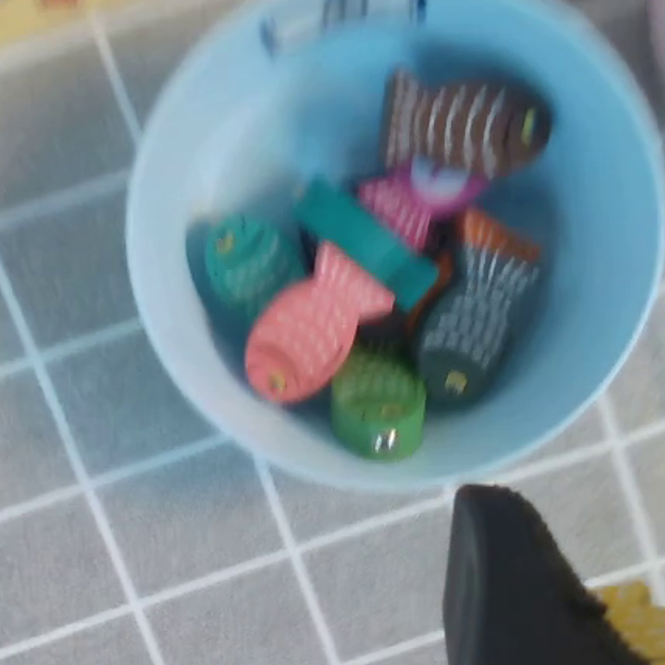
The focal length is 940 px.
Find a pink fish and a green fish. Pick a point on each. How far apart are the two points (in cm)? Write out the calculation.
Pink fish: at (299, 341), depth ≈ 22.8 cm
Green fish: at (379, 396), depth ≈ 22.4 cm
Offset across the image ≈ 2.3 cm
Depth offset = 22.8 - 22.4 = 0.4 cm
Distance = sqrt(offset across the image^2 + depth offset^2) = sqrt(2.3^2 + 0.4^2) = 2.3 cm
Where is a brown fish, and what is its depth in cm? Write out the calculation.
Position in the image: (485, 129)
Opposite edges: (385, 117), (550, 137)
Span in pixels = sqrt((550 - 385)^2 + (137 - 117)^2) = 166 px
Actual span ≈ 3.9 cm
Depth = focal length * actual span / span in pixels = 940 * 3.9 / 166 = 22.1 cm
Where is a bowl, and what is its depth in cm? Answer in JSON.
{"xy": [258, 117], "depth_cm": 24.4}
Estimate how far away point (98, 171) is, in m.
0.25
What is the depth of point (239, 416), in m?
0.22
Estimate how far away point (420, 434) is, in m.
0.23
